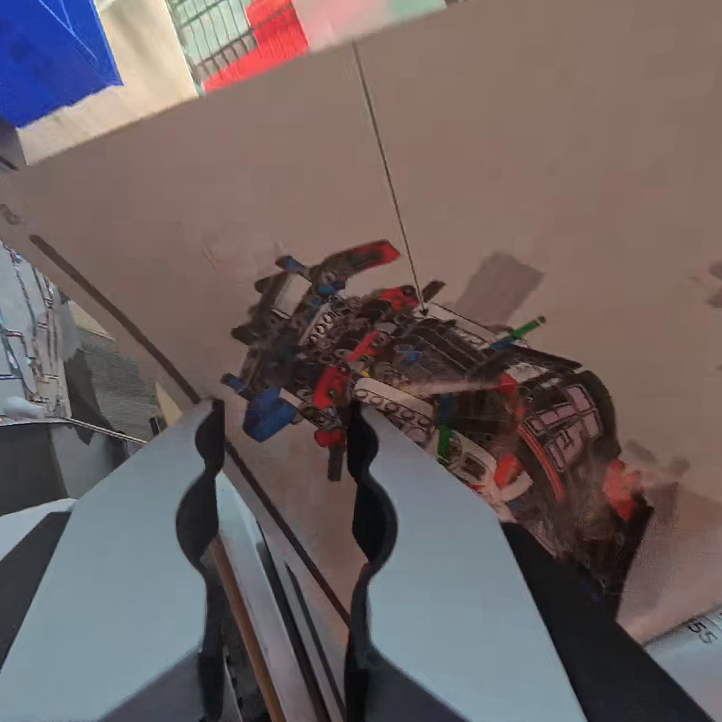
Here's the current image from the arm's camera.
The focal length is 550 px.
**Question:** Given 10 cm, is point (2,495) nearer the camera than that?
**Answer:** No.

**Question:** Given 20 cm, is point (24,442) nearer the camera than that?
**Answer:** No.

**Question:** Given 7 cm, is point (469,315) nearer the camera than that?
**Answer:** No.

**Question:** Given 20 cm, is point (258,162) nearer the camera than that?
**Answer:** Yes.

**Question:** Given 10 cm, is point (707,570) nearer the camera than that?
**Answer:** No.

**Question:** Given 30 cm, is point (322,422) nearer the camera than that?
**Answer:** Yes.

